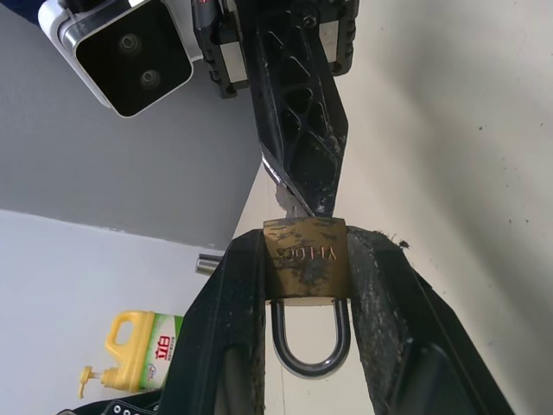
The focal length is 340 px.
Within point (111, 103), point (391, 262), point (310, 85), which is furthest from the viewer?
point (111, 103)

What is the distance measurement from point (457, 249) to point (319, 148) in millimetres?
109

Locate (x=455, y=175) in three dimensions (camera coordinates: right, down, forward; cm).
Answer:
(9.6, -1.8, 18.3)

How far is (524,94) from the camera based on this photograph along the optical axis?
0.498 ft

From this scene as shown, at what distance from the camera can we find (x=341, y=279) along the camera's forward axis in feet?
0.296

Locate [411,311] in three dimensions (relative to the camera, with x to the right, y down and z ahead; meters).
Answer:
(0.025, 0.019, 0.063)

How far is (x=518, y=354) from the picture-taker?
0.132 m

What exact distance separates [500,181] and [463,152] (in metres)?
0.032

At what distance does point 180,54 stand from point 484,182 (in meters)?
0.156

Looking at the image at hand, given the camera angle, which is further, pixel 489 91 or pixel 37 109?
pixel 37 109

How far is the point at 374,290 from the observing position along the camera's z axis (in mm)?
72

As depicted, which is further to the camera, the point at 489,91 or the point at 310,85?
the point at 489,91

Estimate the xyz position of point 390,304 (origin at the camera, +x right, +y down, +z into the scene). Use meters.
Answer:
(0.022, 0.018, 0.064)

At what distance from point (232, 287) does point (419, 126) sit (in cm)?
19.8

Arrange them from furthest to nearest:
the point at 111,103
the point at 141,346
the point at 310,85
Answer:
the point at 141,346
the point at 111,103
the point at 310,85

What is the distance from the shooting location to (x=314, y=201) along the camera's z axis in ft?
0.343

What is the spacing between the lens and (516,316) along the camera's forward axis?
0.135 metres

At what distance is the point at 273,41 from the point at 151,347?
1.633 feet

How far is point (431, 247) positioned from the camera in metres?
0.191

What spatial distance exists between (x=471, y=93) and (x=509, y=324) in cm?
11.9

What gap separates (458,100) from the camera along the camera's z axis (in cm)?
19.2

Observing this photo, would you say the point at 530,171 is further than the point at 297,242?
Yes

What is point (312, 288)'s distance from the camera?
3.51 inches
